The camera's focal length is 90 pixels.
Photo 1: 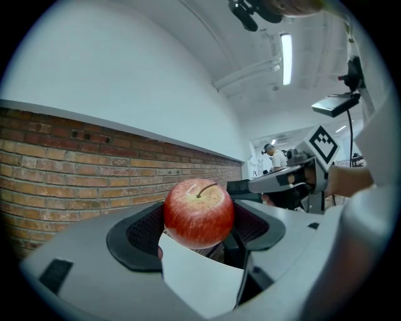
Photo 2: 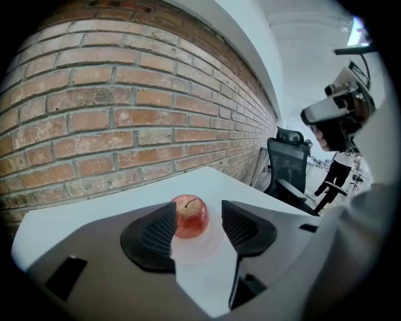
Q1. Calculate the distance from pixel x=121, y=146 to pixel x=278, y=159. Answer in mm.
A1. About 1050 mm

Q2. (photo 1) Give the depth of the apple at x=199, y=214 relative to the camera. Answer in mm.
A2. About 66 mm

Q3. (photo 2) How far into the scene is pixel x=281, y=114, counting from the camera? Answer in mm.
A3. About 1560 mm

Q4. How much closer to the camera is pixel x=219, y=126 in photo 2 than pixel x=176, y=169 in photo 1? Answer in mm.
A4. 315 mm

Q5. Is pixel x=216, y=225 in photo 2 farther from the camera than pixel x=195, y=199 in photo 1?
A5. Yep

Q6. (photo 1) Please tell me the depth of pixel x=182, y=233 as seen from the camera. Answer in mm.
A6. About 63 mm

